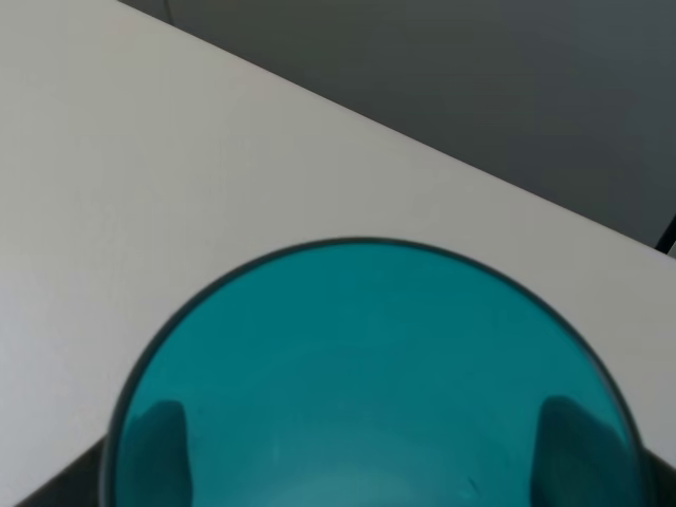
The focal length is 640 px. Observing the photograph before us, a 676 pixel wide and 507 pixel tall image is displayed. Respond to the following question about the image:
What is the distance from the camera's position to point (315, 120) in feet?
0.813

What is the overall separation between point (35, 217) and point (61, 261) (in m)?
0.020

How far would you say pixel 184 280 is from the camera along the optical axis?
0.689 ft

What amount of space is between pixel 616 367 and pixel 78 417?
0.159 meters

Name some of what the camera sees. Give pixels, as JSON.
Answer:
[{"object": "cup", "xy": [364, 392]}]

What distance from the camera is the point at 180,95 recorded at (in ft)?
0.816

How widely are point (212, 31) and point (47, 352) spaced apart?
32.3 centimetres

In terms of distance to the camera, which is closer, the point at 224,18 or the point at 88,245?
the point at 88,245

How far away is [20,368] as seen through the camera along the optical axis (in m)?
0.193

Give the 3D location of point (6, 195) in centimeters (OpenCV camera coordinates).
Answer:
(-11.4, -2.0, 22.2)

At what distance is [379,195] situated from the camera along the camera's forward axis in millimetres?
230

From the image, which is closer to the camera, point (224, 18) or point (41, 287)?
point (41, 287)

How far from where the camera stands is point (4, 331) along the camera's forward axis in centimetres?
19.9

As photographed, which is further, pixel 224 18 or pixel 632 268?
pixel 224 18

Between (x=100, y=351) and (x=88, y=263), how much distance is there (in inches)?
1.27

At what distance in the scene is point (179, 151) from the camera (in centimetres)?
23.6

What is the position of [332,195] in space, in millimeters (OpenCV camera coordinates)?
(-3, -21, 230)

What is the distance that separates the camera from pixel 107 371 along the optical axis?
0.633ft
